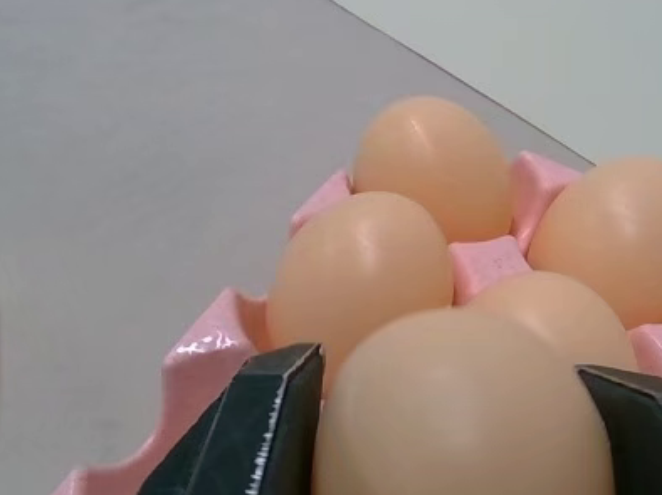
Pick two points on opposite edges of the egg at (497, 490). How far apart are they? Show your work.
Real size ≈ 3.6 cm
Edges: (314, 487), (611, 492)
Size in the image = √((611 − 314)² + (492 − 487)²) = 297 px
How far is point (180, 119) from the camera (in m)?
0.22
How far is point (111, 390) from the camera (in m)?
0.15
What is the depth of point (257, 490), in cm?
6.2
